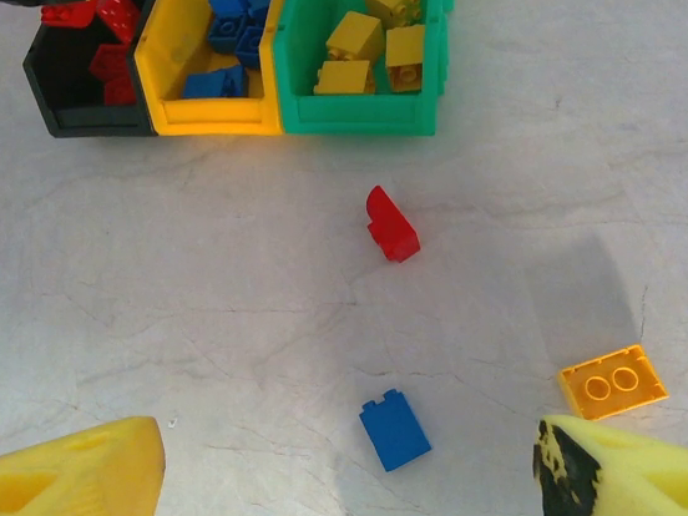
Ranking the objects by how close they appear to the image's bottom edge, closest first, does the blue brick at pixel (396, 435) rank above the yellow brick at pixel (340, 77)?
yes
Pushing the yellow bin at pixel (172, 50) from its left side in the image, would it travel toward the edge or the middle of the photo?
the middle
